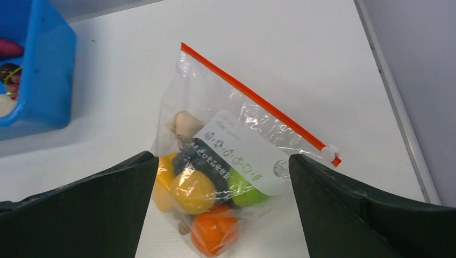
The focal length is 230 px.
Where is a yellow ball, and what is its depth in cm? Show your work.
Location: (192, 191)
Endpoints: (179, 174), (207, 209)
Apparent span = sqrt((207 - 179)**2 + (209 - 174)**2) = 45 px
True span ~ 5.9 cm
Depth = focal length * true span / apparent span = 230 * 5.9 / 45 = 30.2 cm
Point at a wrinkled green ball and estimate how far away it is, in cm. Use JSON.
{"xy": [247, 196], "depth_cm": 28.7}
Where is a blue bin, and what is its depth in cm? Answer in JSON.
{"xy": [34, 26], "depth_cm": 40.3}
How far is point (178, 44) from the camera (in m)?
0.493
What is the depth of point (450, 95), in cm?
29.2
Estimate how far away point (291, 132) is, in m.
0.265
